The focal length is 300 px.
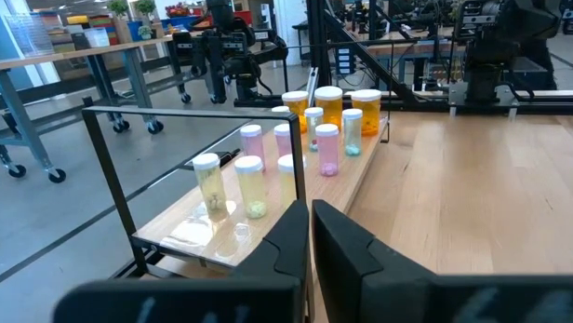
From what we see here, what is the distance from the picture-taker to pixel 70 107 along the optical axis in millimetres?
3664

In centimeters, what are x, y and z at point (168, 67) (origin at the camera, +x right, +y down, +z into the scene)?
(-175.0, -140.1, 447.0)

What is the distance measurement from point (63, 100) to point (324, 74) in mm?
4229

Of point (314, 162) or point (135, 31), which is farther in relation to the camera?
point (135, 31)

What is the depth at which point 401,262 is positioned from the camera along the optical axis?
62mm

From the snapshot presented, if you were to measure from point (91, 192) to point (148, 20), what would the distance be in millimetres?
2631

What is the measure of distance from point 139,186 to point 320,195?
2.023m

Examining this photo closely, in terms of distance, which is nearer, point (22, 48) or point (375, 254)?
point (375, 254)

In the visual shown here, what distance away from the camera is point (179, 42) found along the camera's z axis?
327.4 centimetres

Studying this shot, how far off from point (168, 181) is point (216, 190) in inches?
76.09

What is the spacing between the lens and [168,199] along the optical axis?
1.885 metres

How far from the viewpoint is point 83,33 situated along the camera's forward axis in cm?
279.1

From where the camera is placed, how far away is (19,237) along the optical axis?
1.556 meters

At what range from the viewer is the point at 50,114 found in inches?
136.31

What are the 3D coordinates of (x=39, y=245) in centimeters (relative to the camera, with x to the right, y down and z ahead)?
(-121.5, 41.2, 146.9)

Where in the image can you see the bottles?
(314, 134)

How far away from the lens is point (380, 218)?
362 mm

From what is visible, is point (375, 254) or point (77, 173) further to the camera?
point (77, 173)
